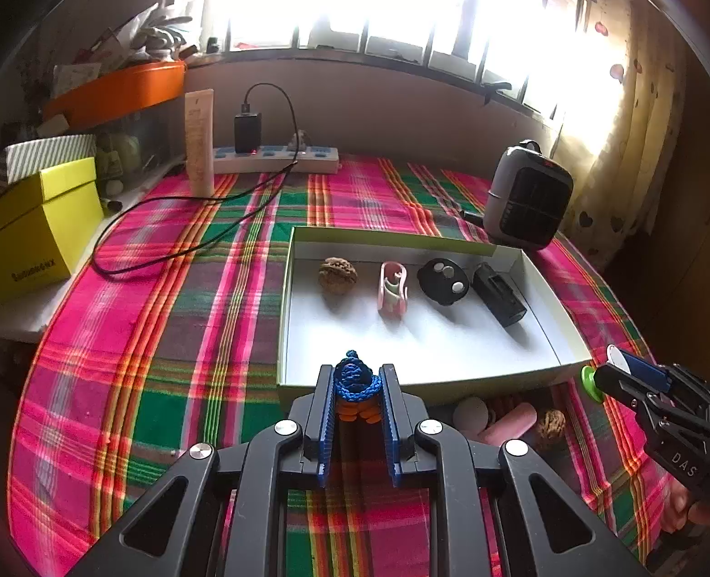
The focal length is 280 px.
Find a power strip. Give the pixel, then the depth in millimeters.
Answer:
(274, 158), 393 millimeters

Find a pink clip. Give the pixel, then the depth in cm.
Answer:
(393, 288), 22.5 cm

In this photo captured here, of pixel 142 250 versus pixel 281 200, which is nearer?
pixel 142 250

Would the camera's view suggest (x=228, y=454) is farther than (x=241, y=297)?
No

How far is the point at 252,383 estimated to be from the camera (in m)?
0.16

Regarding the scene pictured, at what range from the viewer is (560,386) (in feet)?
0.62

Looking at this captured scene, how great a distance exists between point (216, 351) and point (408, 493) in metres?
0.15

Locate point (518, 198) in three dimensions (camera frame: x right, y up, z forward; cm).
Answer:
(20.5, 11.6, 29.8)

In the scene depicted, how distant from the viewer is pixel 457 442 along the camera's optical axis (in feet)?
0.22

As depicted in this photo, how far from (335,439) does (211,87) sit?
2.065ft

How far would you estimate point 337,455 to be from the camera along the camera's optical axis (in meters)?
0.14

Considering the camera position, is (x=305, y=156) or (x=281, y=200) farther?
(x=305, y=156)

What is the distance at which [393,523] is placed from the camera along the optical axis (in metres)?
0.11

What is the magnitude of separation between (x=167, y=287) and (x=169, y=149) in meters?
0.44

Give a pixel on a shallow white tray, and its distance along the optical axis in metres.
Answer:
(447, 357), 0.197 metres

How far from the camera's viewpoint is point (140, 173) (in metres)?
0.36

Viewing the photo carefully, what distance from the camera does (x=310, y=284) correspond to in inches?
9.11

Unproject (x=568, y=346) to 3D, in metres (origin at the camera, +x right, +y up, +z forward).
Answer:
(0.193, -0.050, 0.196)

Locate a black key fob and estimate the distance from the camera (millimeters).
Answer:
[443, 280], 233 millimeters

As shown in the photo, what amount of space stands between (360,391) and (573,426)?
20.1cm

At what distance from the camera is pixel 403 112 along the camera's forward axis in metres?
0.52

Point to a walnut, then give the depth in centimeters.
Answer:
(550, 425), 13.6 centimeters
